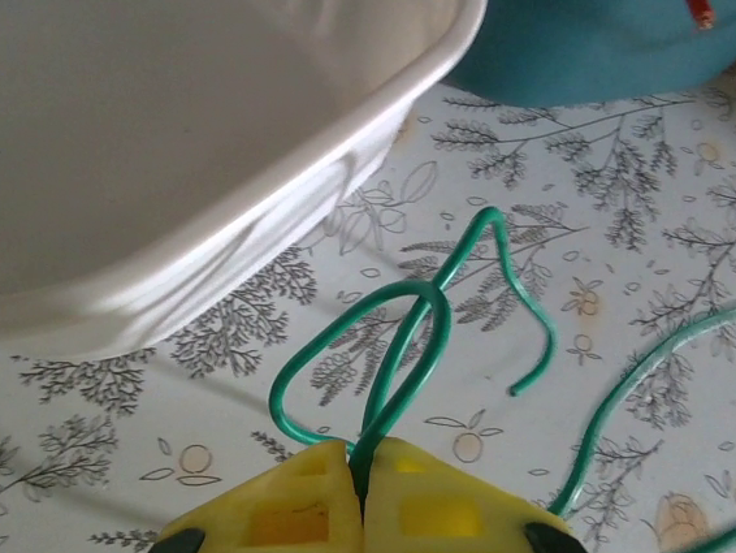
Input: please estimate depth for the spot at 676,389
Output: 16.1 centimetres
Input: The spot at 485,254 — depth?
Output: 16.7 centimetres
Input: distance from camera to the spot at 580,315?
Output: 16.5 centimetres
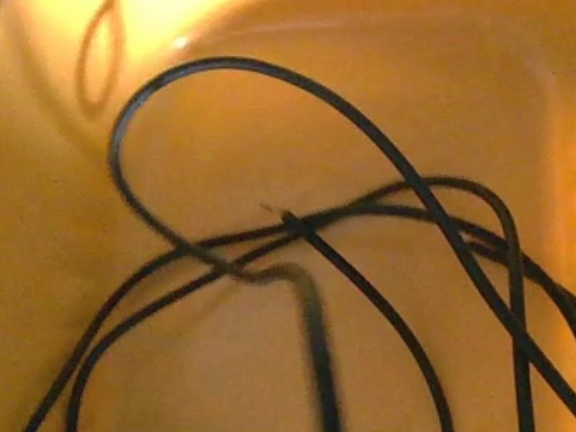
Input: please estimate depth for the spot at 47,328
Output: 18.1 centimetres
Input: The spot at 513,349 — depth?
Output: 17.7 centimetres
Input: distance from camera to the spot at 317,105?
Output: 20.7 centimetres
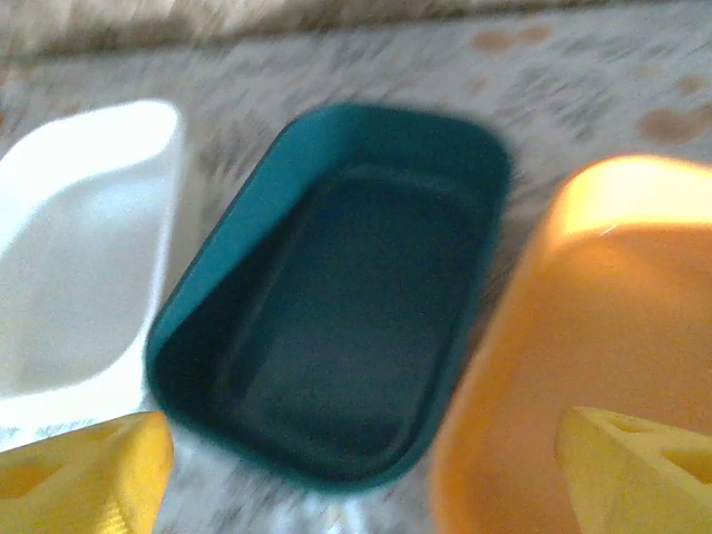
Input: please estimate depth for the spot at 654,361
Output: 24.7 centimetres
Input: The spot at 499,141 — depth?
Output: 27.2 centimetres
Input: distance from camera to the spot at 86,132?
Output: 36.4 centimetres
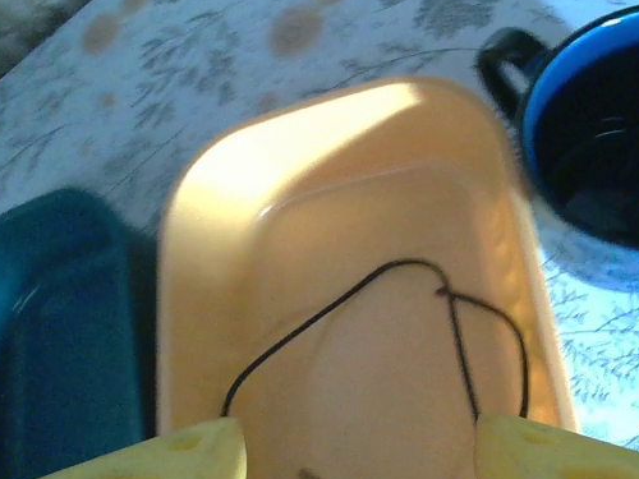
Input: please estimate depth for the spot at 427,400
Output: 23.2 centimetres
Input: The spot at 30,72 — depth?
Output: 43.7 centimetres
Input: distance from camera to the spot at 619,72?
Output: 18.4 centimetres
